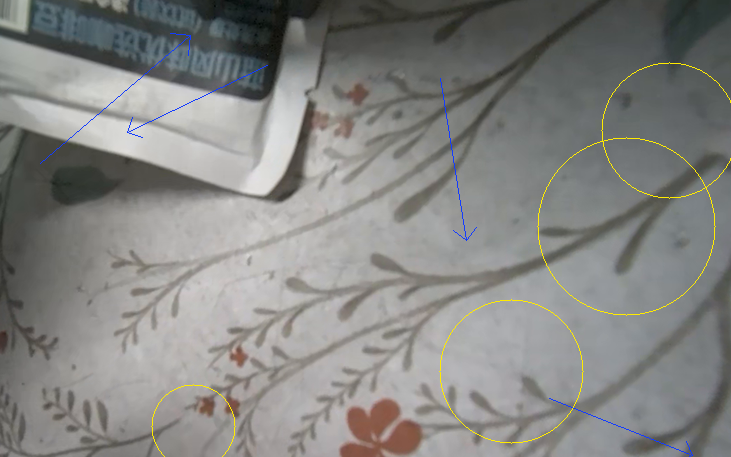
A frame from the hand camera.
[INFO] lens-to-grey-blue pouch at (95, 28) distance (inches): 3.4
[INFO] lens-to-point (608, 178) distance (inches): 3.2
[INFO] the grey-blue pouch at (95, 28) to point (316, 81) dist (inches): 1.8
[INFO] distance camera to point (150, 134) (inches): 3.7
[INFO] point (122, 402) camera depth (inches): 4.0
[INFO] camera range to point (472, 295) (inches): 3.3
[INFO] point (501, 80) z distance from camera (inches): 3.5
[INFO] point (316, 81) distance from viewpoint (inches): 3.8
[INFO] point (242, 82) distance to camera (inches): 3.7
